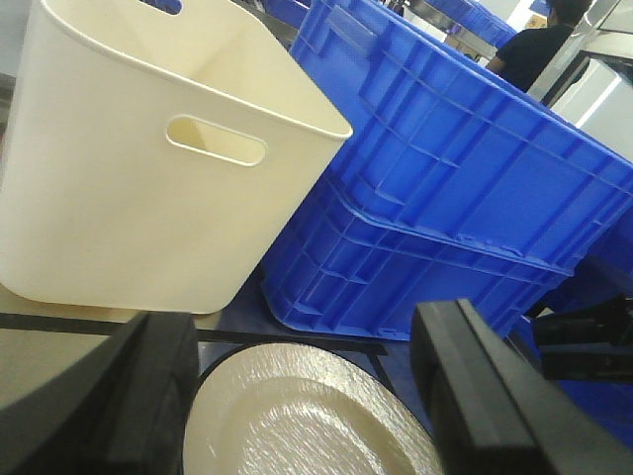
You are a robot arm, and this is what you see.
Q: How far is the spot at pixel x=334, y=406 located from the spot at pixel x=444, y=335 (millimetres)? Roughly is fine.
A: About 350 mm.
Q: Is the disk at pixel x=308, y=417 less than 610 mm away from where the picture was taken?
A: Yep.
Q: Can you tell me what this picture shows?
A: Two blurry dark gripper fingers reach toward a round cream-coloured object, with a cream bin and large blue plastic crates behind it and part of a person in dark clothing at the top right.
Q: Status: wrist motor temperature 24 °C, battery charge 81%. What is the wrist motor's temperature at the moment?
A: The wrist motor temperature is 24 °C.
Q: Distance from the disk at pixel x=308, y=417 to the spot at pixel x=362, y=79 (millimetres)? Roughly is fine.
A: About 320 mm.
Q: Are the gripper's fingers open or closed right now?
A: The gripper is open, with a wide gap between its two dark fingers.
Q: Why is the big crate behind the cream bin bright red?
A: The big crate behind the cream bin is actually blue, not red.
